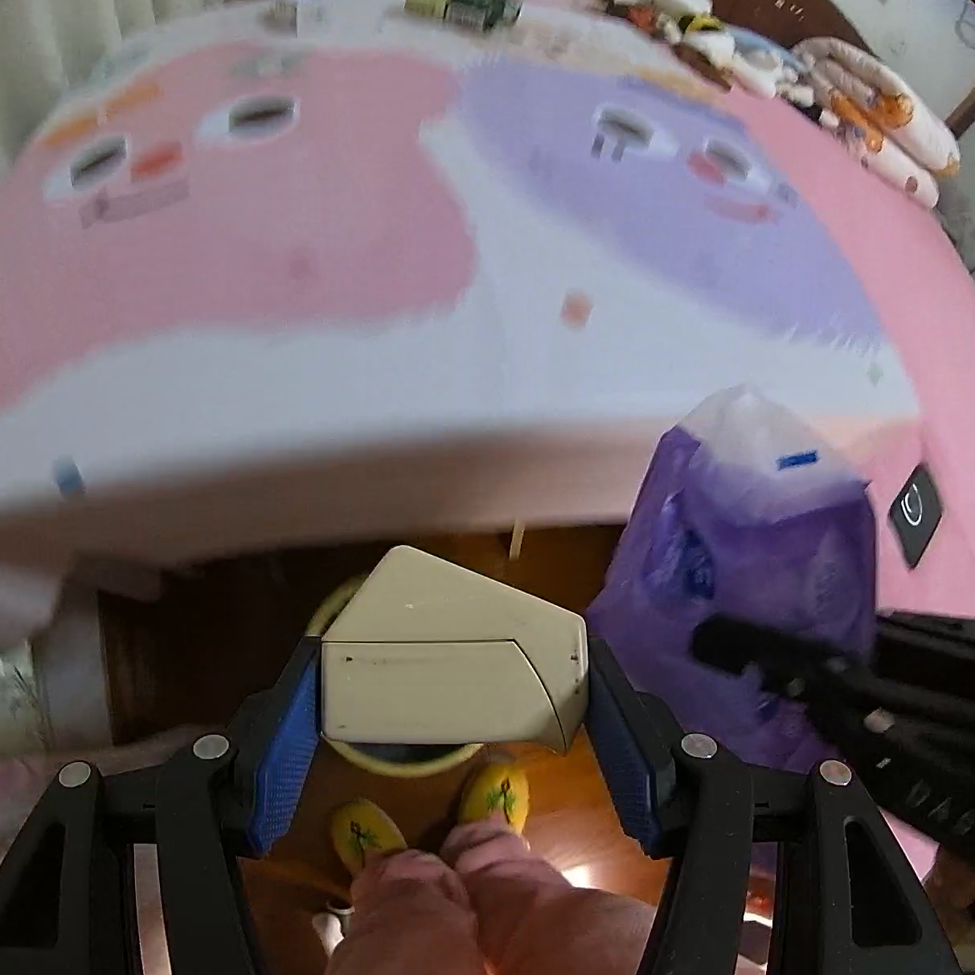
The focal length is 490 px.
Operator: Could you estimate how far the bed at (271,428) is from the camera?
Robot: 6.3 inches
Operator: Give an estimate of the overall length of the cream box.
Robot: 2.3 inches
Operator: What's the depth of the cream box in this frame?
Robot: 4.0 inches
